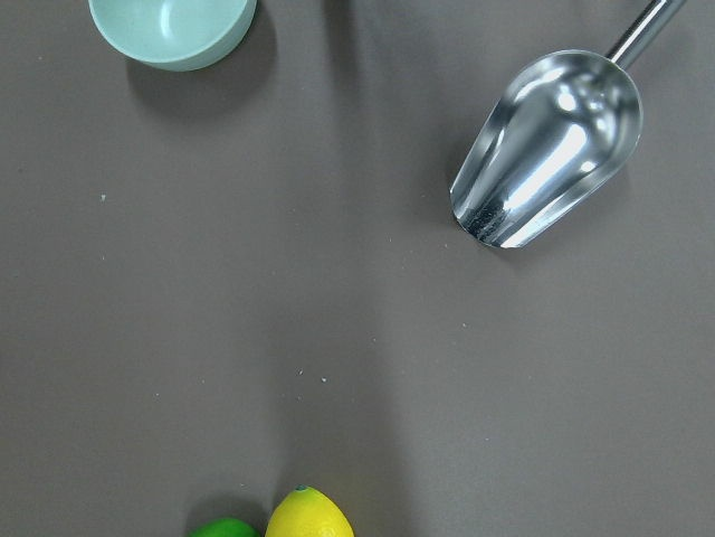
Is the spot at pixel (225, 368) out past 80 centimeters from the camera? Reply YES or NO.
NO
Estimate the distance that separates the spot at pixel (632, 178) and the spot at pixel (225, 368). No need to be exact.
roughly 35 centimeters
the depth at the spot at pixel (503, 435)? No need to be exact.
roughly 39 centimeters
